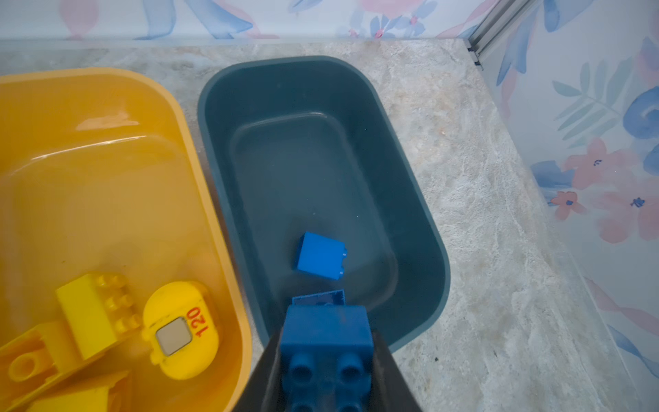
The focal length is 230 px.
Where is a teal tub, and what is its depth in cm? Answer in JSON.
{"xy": [402, 199], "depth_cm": 22.3}
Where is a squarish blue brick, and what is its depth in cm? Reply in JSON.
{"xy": [321, 255], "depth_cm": 20.4}
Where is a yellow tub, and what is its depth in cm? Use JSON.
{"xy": [106, 179], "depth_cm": 20.4}
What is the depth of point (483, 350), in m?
0.26
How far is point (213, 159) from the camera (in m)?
0.17
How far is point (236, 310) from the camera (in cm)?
14.8
